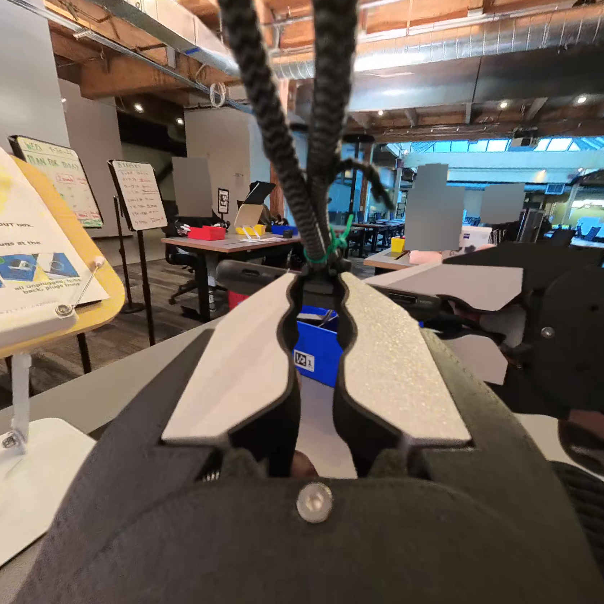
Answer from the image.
Input: What's the spatial distance between the point at (x=270, y=538) and the point at (x=46, y=43) (centimetres)? Round it.
Output: Approx. 541 centimetres
Input: Need to know the nearer one: the point at (x=378, y=298) or the point at (x=286, y=151).
Output: The point at (x=286, y=151)
Input: What is the distance between the point at (x=580, y=336) and the point at (x=286, y=151), measured point to point (centimetres)? Round it.
Output: Approx. 17 centimetres
